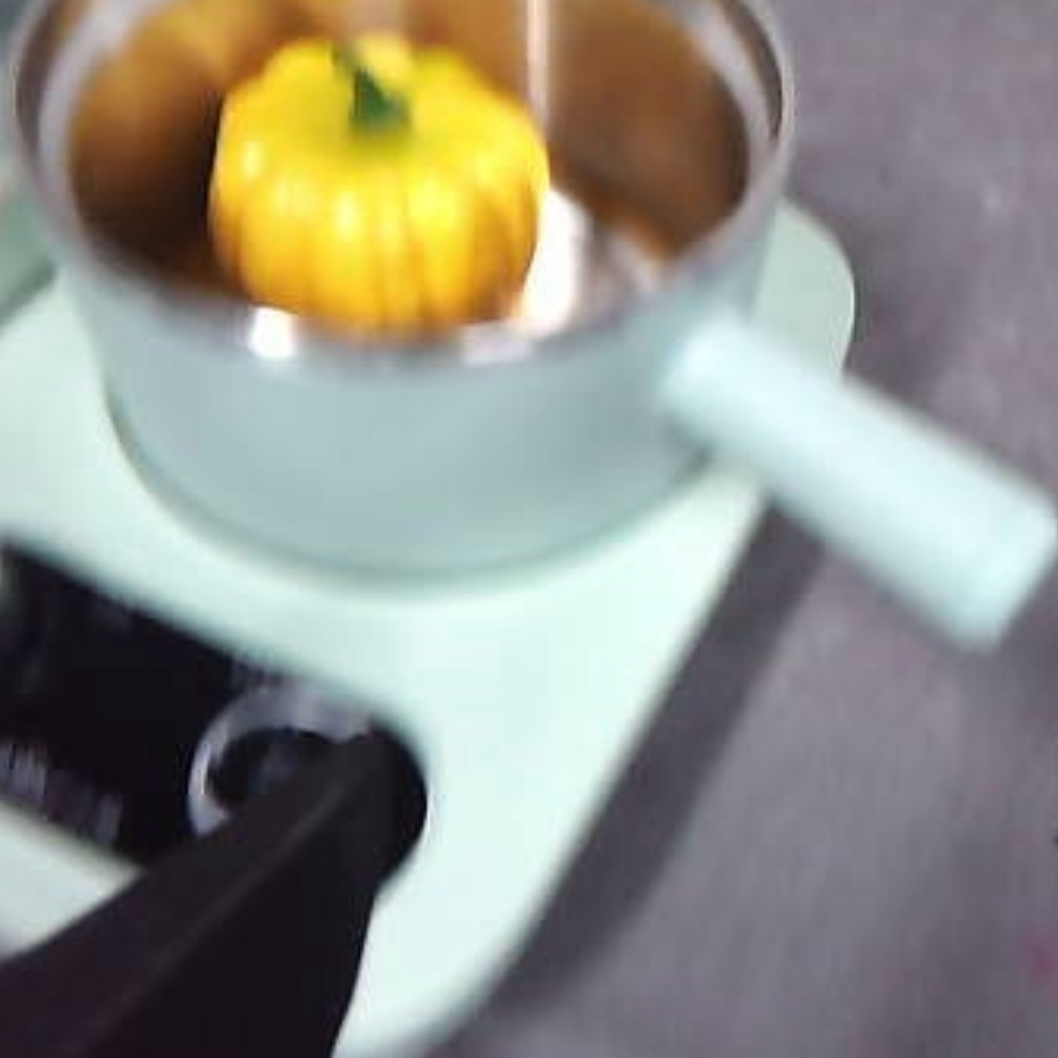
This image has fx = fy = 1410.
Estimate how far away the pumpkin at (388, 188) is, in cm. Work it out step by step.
Physical span ≈ 7.7 cm
Edge pixels: (213, 153), (542, 219)
Span in the image = √((542 − 213)² + (219 − 153)²) = 336 px
Distance = focal length × physical span ÷ span in the image = 1410 × 7.7 ÷ 336 = 32.3 cm
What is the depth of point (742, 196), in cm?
31.0
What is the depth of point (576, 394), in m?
0.27
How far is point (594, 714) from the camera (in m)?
0.30
